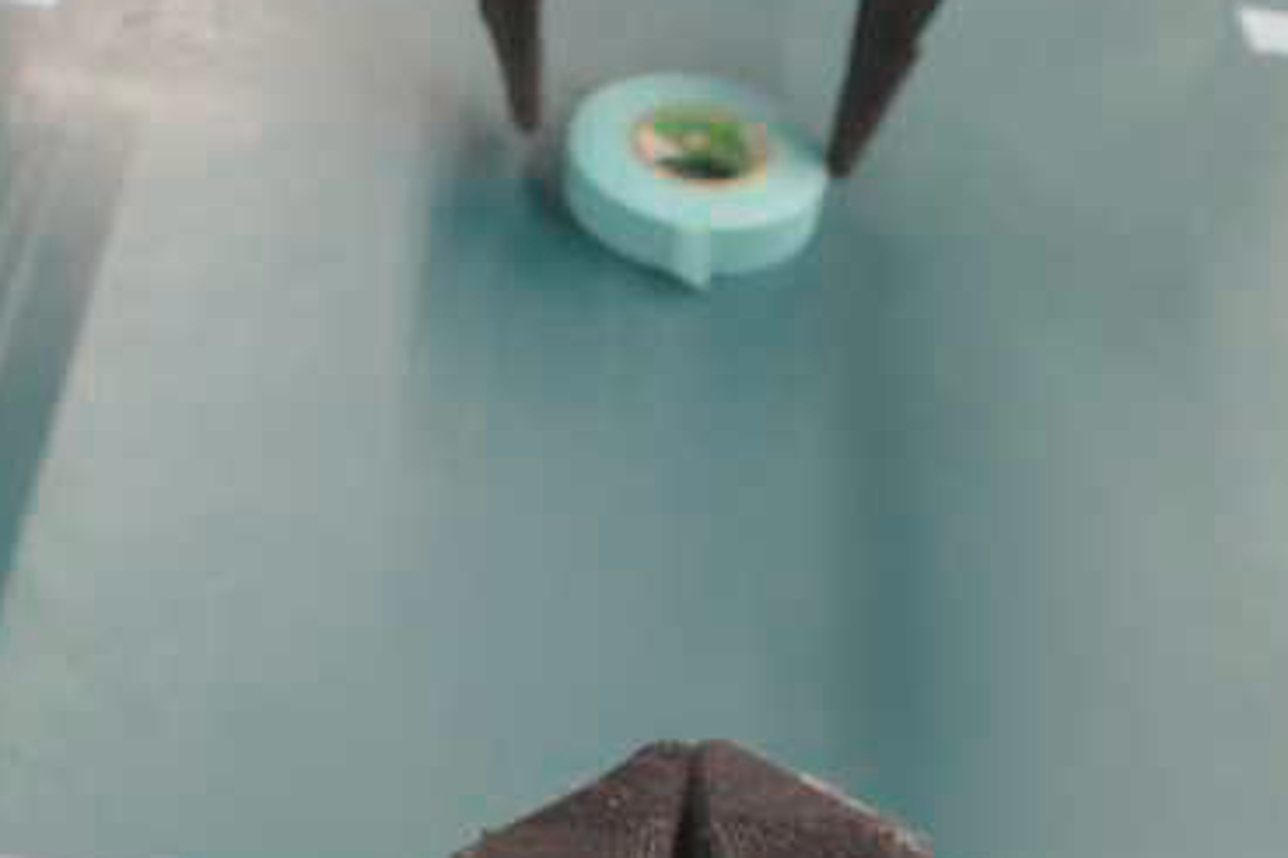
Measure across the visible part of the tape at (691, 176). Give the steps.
Real size: about 5.5 cm
Opposite edges: (571, 125), (813, 227)
Size in pixels = sqrt((813 - 571)^2 + (227 - 125)^2) = 263 px
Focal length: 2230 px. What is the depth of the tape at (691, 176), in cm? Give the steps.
Depth = focal length * real size / size in pixels = 2230 * 5.5 / 263 = 46.6 cm
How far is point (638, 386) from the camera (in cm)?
42.2
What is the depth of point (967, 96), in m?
0.503
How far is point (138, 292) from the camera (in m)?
0.420
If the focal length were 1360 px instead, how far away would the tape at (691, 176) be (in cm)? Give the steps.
Depth = focal length * real size / size in pixels = 1360 * 5.5 / 263 = 28.4 cm
